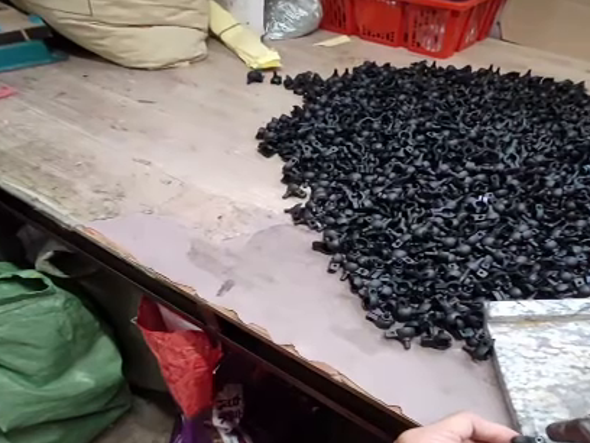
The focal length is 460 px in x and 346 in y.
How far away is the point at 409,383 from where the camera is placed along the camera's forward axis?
1.034ft

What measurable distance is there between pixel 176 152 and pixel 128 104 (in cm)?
18.3

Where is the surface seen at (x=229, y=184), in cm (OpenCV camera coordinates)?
(-7.2, -5.0, 56.5)

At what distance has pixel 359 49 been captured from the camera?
0.943m

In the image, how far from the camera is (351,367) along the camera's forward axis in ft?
1.088

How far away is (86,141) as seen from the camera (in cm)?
66.0

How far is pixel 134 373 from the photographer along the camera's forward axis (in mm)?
913

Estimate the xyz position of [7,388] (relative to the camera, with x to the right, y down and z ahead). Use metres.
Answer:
(-0.428, 0.329, 0.675)

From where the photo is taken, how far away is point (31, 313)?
65.6 cm

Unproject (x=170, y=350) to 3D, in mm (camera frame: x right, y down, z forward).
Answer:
(-150, 206, 540)

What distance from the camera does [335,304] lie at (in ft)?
1.281

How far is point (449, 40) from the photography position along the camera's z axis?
0.901 m

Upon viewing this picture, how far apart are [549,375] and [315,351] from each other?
0.598 feet

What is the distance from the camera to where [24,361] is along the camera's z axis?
2.219ft
